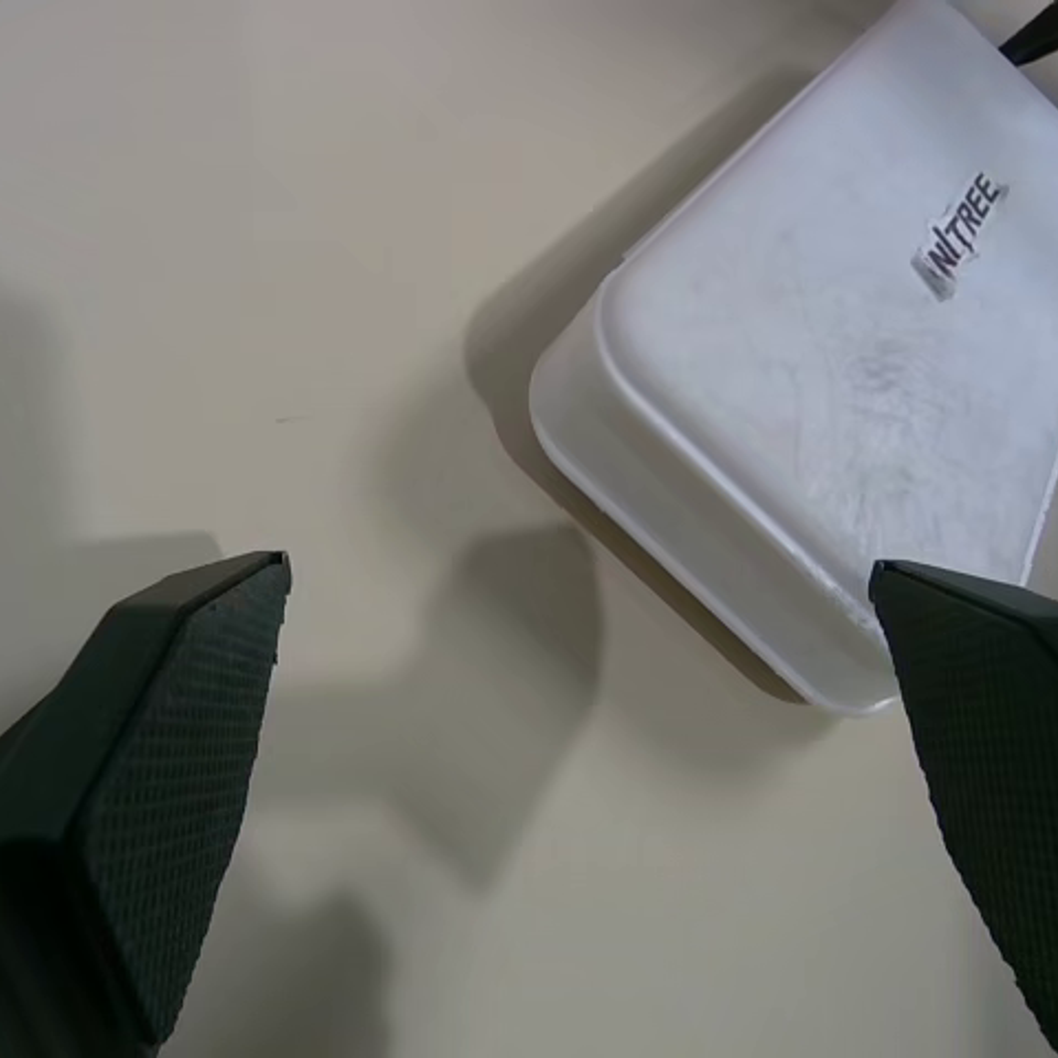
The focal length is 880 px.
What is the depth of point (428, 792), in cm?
11.7
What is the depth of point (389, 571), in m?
0.127
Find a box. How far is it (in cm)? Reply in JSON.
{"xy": [856, 366], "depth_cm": 13.9}
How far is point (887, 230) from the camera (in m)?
0.158
